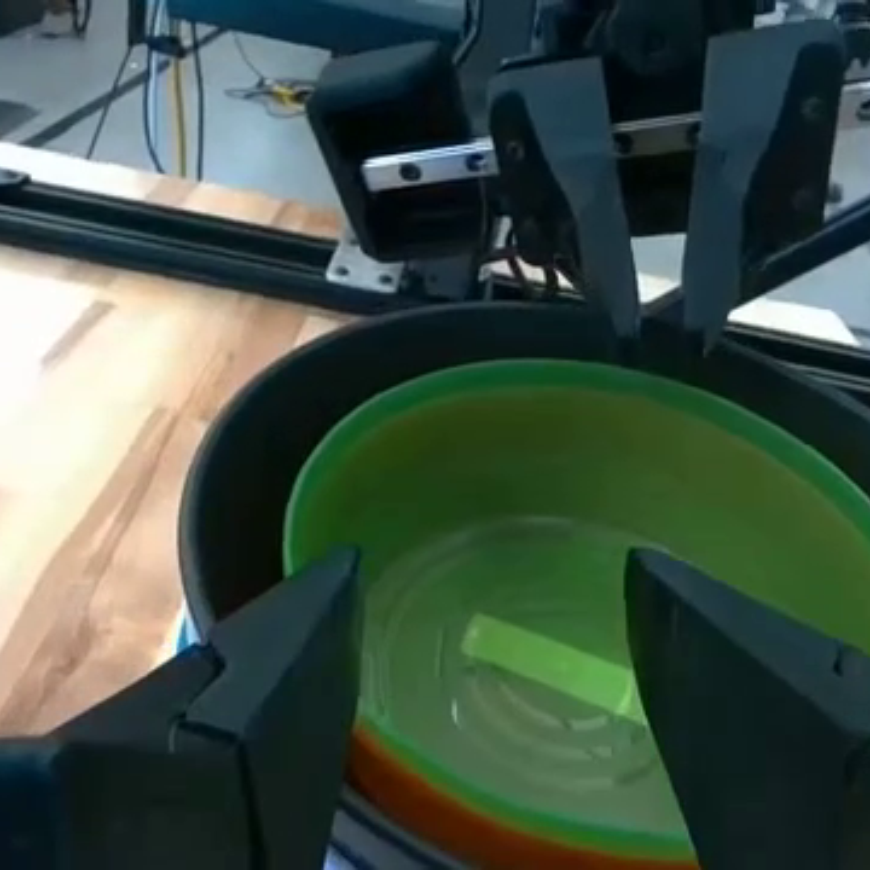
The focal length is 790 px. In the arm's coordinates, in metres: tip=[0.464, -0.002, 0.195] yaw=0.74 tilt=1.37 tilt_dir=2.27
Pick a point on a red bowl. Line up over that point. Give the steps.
Red bowl: pixel (472, 827)
Going straight down, the gripper lands: below the image
Gap right in the image: about 0.002 m
Gap up in the image: about -0.018 m (measured in the arm's xy plane; from this camera angle, the point appears above the landing spot)
Image right, in the arm's axes = (cos(yaw), sin(yaw)) = (cos(0.74), sin(0.74)) = (0.738, 0.674)
Image up, in the arm's axes = (-sin(yaw), cos(yaw)) = (-0.674, 0.738)
Move = gap right * image right + gap up * image up = 0.002 * (0.738, 0.674) + (-0.018) * (-0.674, 0.738) = (0.014, -0.012) m
New position = tip + move = (0.464, -0.002) + (0.014, -0.012) = (0.478, -0.014) m
Length of the move = sqrt(0.014^2 + (-0.012)^2) = 0.018 m
Lined up before moving (within 0.02 m)? 0.018 < 0.02, so yes
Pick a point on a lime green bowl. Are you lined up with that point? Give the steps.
Lime green bowl: pixel (598, 544)
Going straight down, the gripper lands: below the image
Gap right in the image: about 0.039 m
Gap up in the image: about 0.065 m
Image right, in the arm's axes = (cos(yaw), sin(yaw)) = (cos(0.74), sin(0.74)) = (0.738, 0.674)
Image up, in the arm's axes = (-sin(yaw), cos(yaw)) = (-0.674, 0.738)
Move = gap right * image right + gap up * image up = 0.039 * (0.738, 0.674) + 0.065 * (-0.674, 0.738) = (-0.015, 0.074) m
New position = tip + move = (0.464, -0.002) + (-0.015, 0.074) = (0.449, 0.072) m
Length of the move = sqrt((-0.015)^2 + 0.074^2) = 0.076 m
Lined up (within 0.02 m)? 0.076 >= 0.02, so no
